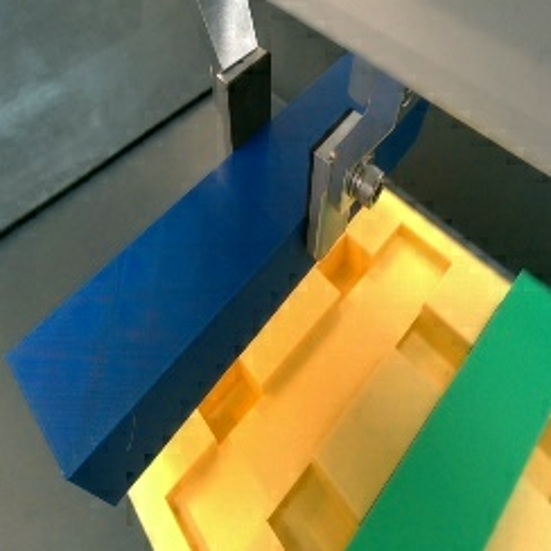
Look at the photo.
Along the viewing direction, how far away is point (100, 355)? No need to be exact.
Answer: It's roughly 10 cm from the lens.
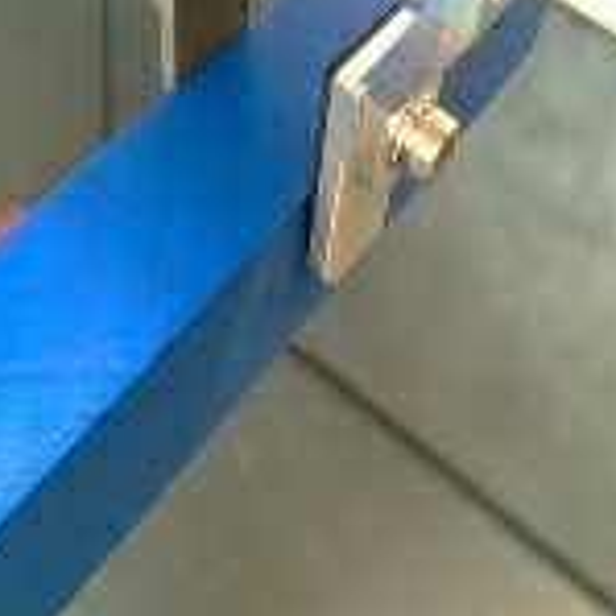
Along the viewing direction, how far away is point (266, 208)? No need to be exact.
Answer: It's roughly 14 cm from the lens.
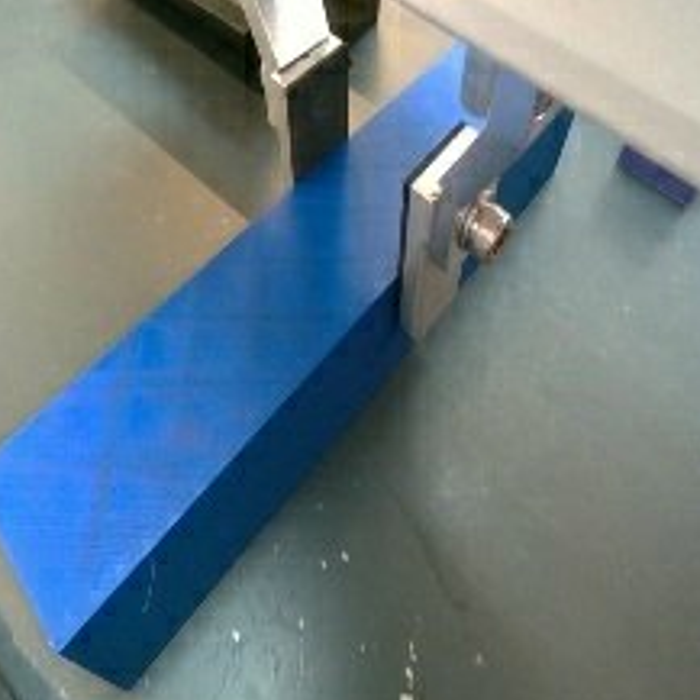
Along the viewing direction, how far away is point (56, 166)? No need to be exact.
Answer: It's roughly 19 cm from the lens.
